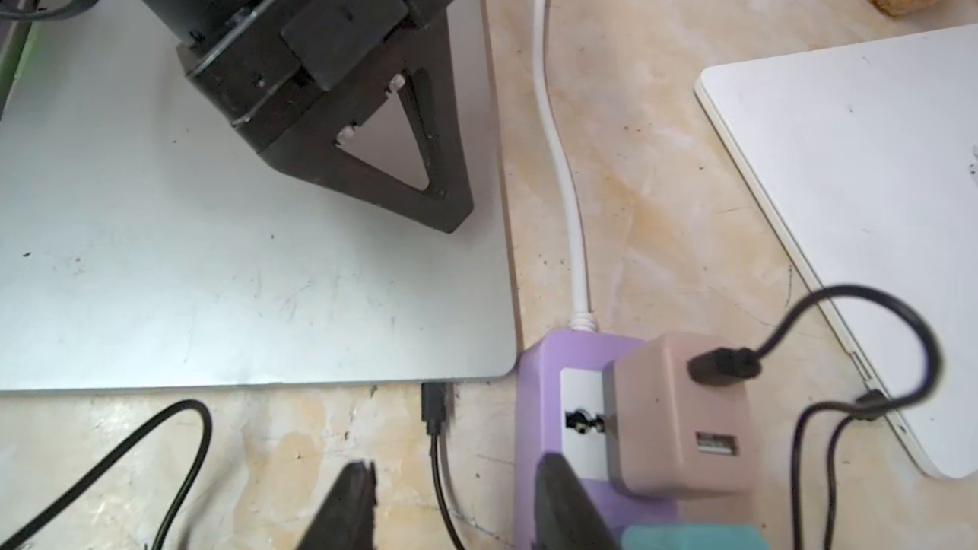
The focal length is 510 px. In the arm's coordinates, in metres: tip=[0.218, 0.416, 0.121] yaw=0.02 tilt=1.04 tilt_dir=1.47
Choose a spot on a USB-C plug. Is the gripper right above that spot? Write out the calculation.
USB-C plug: at (433, 401)
Going straight down, the gripper lands at: (392, 528)
Offset right in the image ≈ 0.012 m
Offset up in the image ≈ 0.040 m
Image right, in the arm's axes = (cos(yaw), sin(yaw)) = (cos(0.02), sin(0.02)) = (1.000, 0.020)
Image up, in the arm's axes = (-sin(yaw), cos(yaw)) = (-0.020, 1.000)
Move = offset right × image right + offset up × image up = 0.012 × (1.000, 0.020) + 0.040 × (-0.020, 1.000) = (0.011, 0.040) m
Target = tip + move = (0.218, 0.416) + (0.011, 0.040) = (0.229, 0.456) m
Length of the move = √(0.011² + 0.040²) = 0.041 m
Lined up (within 0.02 m)? 0.041 ≥ 0.02, so no
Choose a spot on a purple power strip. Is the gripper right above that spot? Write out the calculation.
Purple power strip: at (544, 389)
Going straight down, the gripper lands at: (392, 528)
Offset right in the image ≈ 0.049 m
Offset up in the image ≈ 0.041 m
Image right, in the arm's axes = (cos(yaw), sin(yaw)) = (cos(0.02), sin(0.02)) = (1.000, 0.020)
Image up, in the arm's axes = (-sin(yaw), cos(yaw)) = (-0.020, 1.000)
Move = offset right × image right + offset up × image up = 0.049 × (1.000, 0.020) + 0.041 × (-0.020, 1.000) = (0.048, 0.042) m
Target = tip + move = (0.218, 0.416) + (0.048, 0.042) = (0.266, 0.458) m
Length of the move = √(0.048² + 0.042²) = 0.064 m
Lined up (within 0.02 m)? 0.064 ≥ 0.02, so no
